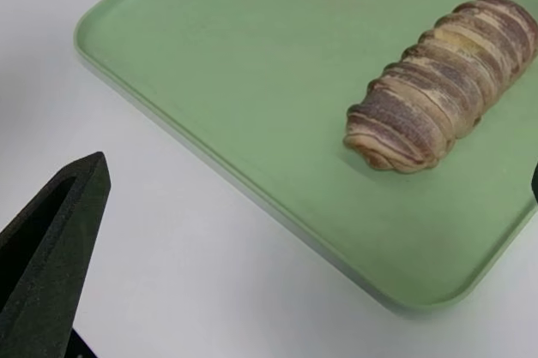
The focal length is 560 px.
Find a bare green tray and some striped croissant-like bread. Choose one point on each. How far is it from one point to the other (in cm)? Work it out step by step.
Bare green tray: pixel (245, 50), depth ~ 44.0 cm
Striped croissant-like bread: pixel (428, 98), depth ~ 34.1 cm
Gap in the image plane ~ 12.9 cm
Depth gap = 44.0 - 34.1 = 9.9 cm
Total distance = sqrt(gap in the image plane**2 + depth gap**2) = sqrt(12.9**2 + 9.9**2) = 16.3 cm
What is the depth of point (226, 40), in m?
0.448
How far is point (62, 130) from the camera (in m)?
0.438
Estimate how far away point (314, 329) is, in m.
0.333
